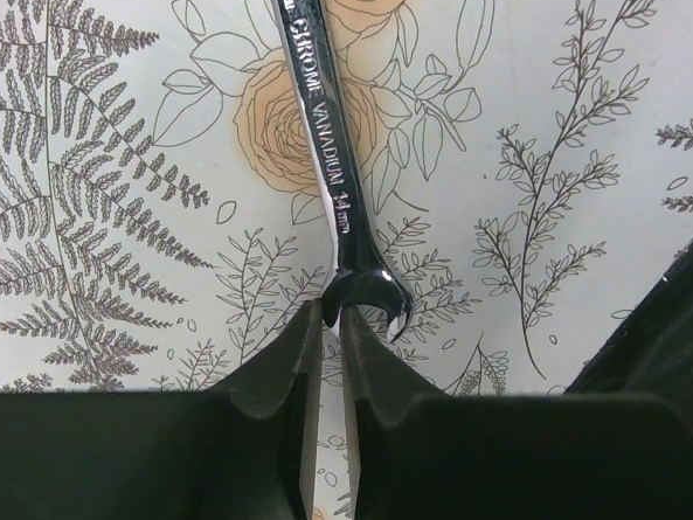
**Question:** What distance separates the silver wrench from the camera, in cm? No need to be exact. Return JSON.
**Answer:** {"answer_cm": 12}

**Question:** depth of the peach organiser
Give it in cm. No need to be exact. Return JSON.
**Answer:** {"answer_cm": null}

